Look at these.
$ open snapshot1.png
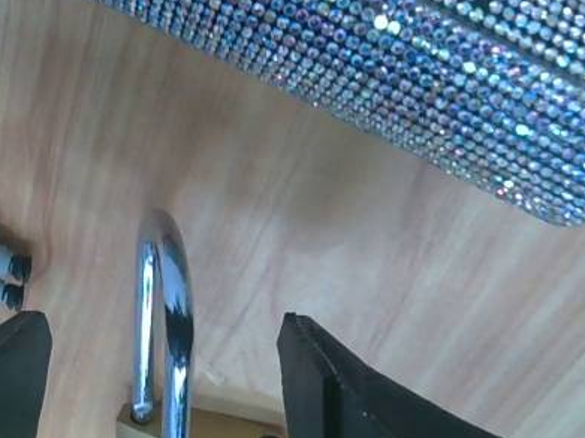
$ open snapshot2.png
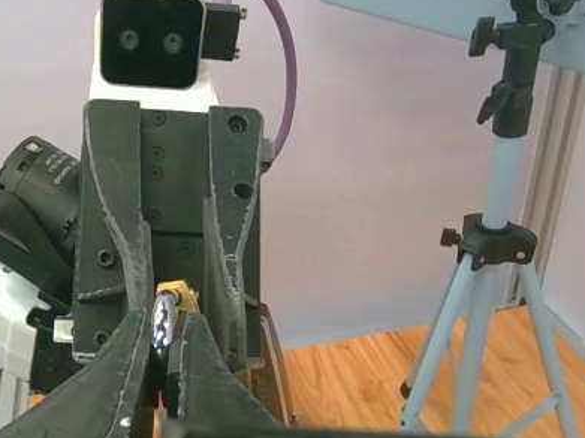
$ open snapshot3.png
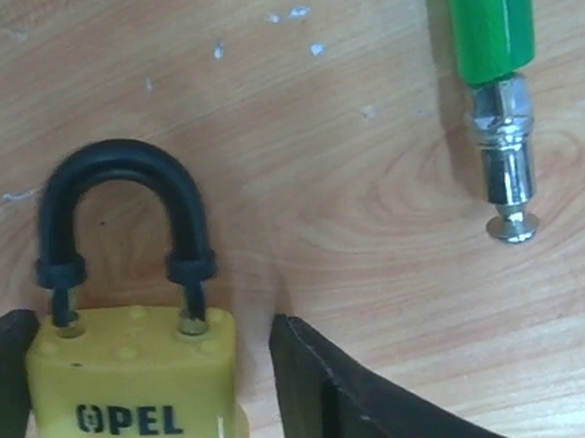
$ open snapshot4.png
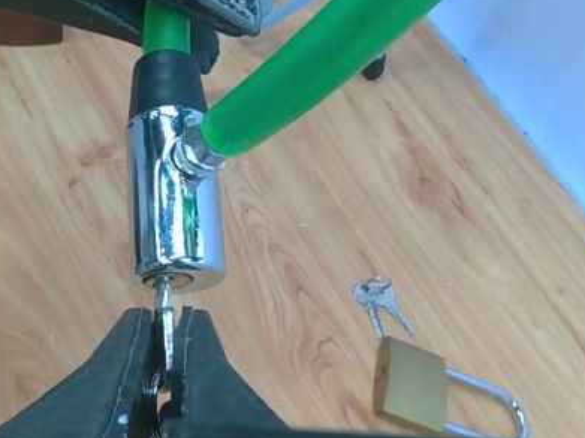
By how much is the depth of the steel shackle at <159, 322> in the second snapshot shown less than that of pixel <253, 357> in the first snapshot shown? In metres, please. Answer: 0.061 meters
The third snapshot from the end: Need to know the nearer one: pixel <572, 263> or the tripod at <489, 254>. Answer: the tripod at <489, 254>
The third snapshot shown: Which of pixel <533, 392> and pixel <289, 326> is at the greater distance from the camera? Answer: pixel <533, 392>
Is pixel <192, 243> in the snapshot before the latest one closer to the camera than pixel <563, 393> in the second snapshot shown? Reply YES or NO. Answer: YES
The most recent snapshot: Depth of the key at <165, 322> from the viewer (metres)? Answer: 0.128 meters
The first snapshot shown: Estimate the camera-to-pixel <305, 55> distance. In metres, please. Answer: 0.107 meters
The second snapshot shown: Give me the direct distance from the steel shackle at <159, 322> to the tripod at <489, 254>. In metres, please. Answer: 0.452 meters
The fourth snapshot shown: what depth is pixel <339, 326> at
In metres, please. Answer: 0.458 meters
